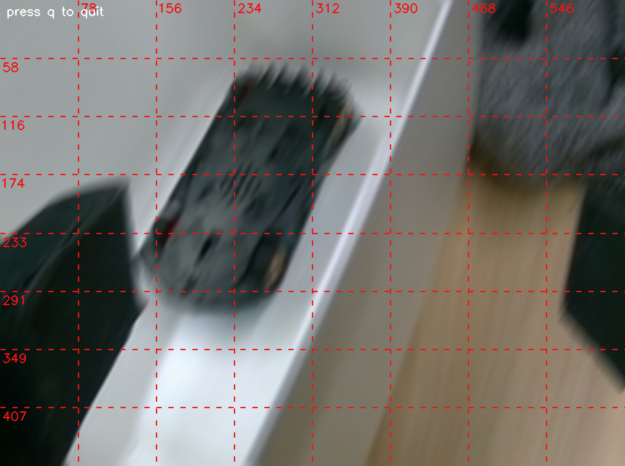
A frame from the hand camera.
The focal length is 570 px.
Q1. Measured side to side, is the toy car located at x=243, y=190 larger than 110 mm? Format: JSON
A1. {"value": false}

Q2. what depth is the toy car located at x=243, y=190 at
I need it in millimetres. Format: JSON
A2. {"value_mm": 286}

